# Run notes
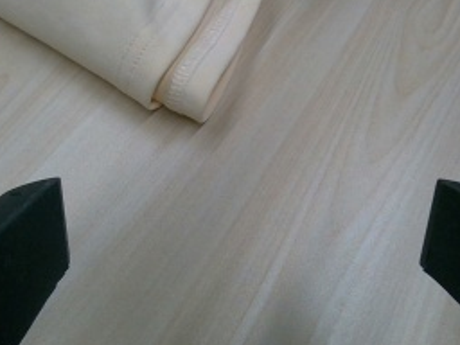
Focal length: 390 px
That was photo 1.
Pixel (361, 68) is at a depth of 197 mm.
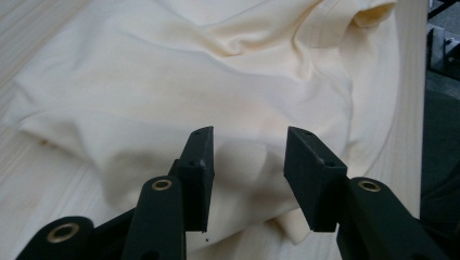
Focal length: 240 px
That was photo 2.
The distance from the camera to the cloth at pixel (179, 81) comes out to 177 mm.
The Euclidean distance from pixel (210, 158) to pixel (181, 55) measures 120 mm.
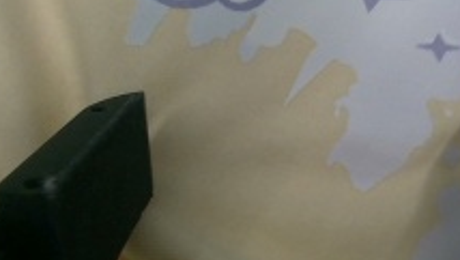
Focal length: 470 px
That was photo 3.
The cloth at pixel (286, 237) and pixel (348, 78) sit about 39 mm from each other.
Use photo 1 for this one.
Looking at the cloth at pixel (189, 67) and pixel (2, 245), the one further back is the cloth at pixel (189, 67).
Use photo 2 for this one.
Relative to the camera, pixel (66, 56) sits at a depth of 182 mm.
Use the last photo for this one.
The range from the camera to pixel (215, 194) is 108 mm.
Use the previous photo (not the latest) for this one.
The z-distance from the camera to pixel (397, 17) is 231 mm.
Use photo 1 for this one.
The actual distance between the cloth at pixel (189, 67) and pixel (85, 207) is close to 73 mm.
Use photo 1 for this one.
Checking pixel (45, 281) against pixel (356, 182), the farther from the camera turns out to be pixel (356, 182).
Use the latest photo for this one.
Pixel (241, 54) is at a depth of 112 mm.
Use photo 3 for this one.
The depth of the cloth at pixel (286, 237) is 105 mm.
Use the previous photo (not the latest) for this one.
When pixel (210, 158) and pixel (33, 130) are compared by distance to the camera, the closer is pixel (210, 158).
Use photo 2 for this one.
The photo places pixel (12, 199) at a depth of 150 mm.
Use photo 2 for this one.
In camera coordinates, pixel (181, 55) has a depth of 186 mm.
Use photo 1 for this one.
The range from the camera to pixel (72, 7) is 168 mm.
